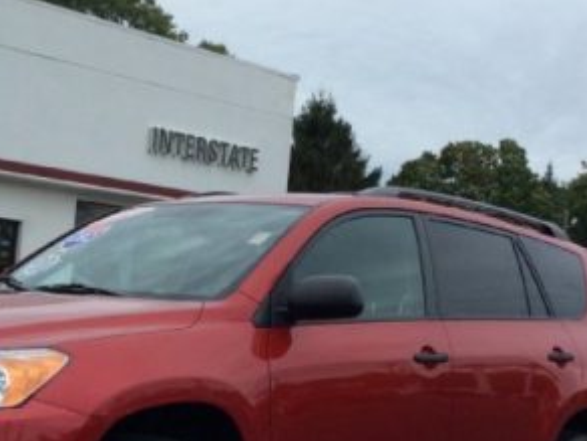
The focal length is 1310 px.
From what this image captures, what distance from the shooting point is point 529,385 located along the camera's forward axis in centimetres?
616

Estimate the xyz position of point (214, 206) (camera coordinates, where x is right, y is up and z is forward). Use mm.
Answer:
(-361, 64, 5917)

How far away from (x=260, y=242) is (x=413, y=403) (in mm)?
929

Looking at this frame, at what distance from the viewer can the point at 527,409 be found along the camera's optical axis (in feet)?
20.1

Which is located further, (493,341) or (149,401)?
(493,341)

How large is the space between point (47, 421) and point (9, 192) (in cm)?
1951

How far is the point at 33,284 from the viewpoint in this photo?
221 inches

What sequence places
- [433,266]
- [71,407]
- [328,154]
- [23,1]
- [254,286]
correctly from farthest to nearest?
1. [328,154]
2. [23,1]
3. [433,266]
4. [254,286]
5. [71,407]

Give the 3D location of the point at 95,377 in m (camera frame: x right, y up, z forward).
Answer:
(-0.66, -0.53, 4.33)

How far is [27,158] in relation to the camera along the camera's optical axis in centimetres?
2317

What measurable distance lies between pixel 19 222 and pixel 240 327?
1906 cm

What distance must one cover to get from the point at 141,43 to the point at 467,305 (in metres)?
20.3

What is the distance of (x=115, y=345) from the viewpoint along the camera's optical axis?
4472mm

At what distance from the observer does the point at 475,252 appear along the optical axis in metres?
6.39

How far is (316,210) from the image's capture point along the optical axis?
5.60m

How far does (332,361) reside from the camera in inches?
203

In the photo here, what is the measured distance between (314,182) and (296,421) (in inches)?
1711

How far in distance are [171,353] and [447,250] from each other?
1.98 metres

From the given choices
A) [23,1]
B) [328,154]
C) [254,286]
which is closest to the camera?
[254,286]

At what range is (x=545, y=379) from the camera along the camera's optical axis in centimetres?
627

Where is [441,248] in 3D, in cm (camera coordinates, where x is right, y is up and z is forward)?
(68, -13, 615)

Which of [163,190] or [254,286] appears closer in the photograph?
[254,286]

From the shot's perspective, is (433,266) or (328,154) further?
(328,154)
